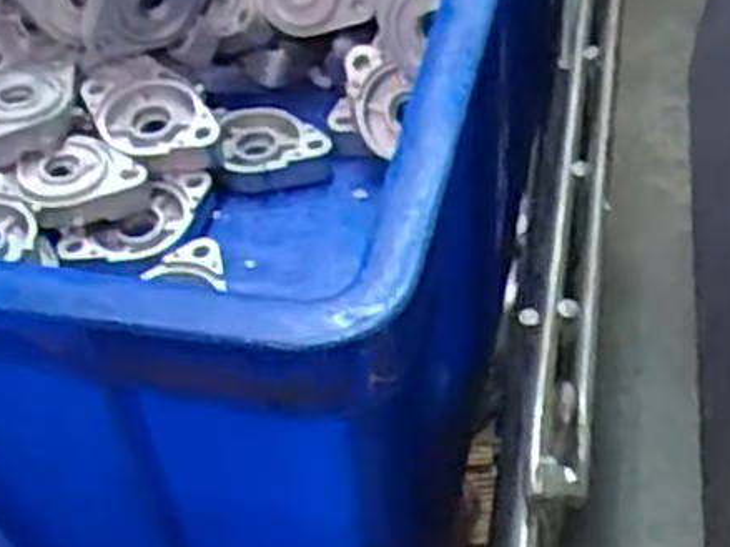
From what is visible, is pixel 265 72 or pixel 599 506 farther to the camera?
pixel 599 506

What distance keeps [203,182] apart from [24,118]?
115 millimetres

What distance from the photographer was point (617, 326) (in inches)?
51.63

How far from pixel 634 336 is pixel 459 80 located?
1.033 meters

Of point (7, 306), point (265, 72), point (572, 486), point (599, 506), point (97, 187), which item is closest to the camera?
point (572, 486)

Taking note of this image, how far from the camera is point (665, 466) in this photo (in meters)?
1.199

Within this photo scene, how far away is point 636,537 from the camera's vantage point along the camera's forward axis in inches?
45.75

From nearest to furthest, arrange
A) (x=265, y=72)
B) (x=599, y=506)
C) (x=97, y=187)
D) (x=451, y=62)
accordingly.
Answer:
(x=451, y=62) < (x=97, y=187) < (x=265, y=72) < (x=599, y=506)

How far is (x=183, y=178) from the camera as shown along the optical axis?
26.32 inches

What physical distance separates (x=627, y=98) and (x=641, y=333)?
13.82 inches

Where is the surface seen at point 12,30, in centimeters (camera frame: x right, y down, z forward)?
(-22.4, -15.4, 69.0)

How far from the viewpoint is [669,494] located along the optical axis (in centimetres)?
117.1

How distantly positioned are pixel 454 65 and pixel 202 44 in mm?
429

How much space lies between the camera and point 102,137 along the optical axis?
676 millimetres

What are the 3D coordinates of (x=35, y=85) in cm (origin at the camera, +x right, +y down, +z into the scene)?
(-20.8, -11.9, 68.6)

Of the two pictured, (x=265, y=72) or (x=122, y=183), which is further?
(x=265, y=72)

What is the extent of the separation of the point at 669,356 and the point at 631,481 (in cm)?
16.0

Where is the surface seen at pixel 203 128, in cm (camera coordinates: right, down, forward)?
(-10.0, -9.0, 67.4)

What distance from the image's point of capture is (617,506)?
1205mm

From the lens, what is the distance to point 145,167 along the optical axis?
0.664 meters

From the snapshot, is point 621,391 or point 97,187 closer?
point 97,187

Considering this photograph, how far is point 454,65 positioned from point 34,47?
1.478 ft

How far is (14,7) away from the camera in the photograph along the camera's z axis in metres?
0.677
